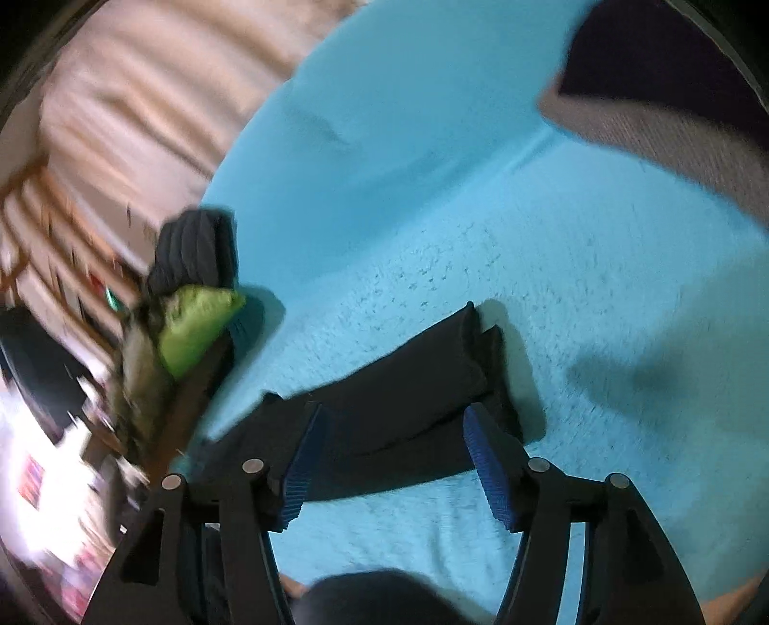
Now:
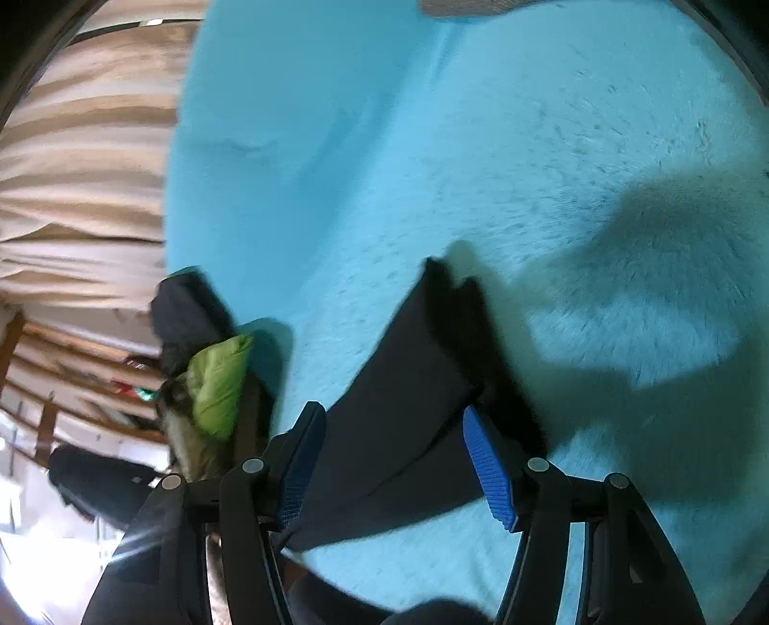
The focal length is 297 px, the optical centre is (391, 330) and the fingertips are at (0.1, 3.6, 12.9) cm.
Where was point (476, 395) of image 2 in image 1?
[482, 397]
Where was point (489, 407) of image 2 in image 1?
[493, 411]
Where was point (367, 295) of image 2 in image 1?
[390, 311]
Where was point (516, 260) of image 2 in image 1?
[535, 327]
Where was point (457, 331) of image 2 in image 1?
[478, 355]
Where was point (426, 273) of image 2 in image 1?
[463, 311]
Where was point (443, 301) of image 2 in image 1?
[473, 335]
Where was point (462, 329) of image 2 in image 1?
[482, 355]
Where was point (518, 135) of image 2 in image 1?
[567, 249]
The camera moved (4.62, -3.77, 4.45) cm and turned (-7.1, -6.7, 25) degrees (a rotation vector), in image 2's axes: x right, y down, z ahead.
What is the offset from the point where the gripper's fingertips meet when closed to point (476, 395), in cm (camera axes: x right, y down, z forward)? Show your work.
In image 1: (482, 397)
Lens distortion: small
Without the rotation = (482, 397) rotated by (7.1, 6.7, -25) degrees = (532, 309)
Disparity in y = 309 - 395 = -86 px
Pixels from centre = 309 - 330 = -21 px
Depth = (focal length * move down - pixels from centre * move ahead) / disparity = (297 * (-3.77) - (-21) * 4.45) / (-86) = (-1119.69 - (-93.45)) / (-86) = -1026.24 / (-86) = 11.9 cm
Right of the camera ~ 3.6 cm
Down from the camera ~ 2.8 cm
From the fingertips = (right, down, depth) - fingertips = (3.6, 2.8, 11.9) - (0.1, 3.6, 12.9) = (3.5, -0.8, -1.0) cm
Would closing now pinch that exact spot? maybe
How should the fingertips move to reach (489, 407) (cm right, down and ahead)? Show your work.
In image 1: (493, 411)
Lens distortion: small
Without the rotation = (493, 411) rotated by (7.1, 6.7, -25) degrees = (549, 317)
Disparity in y = 317 - 407 = -90 px
Pixels from centre = 317 - 330 = -13 px
Depth = (focal length * move down - pixels from centre * move ahead) / disparity = (297 * (-3.77) - (-13) * 4.45) / (-90) = (-1119.69 - (-57.85)) / (-90) = -1061.84 / (-90) = 11.8 cm
Right of the camera ~ 4.2 cm
Down from the camera ~ 3.3 cm
From the fingertips = (right, down, depth) - fingertips = (4.2, 3.3, 11.8) - (0.1, 3.6, 12.9) = (4.1, -0.3, -1.1) cm
Would closing now pinch that exact spot? maybe
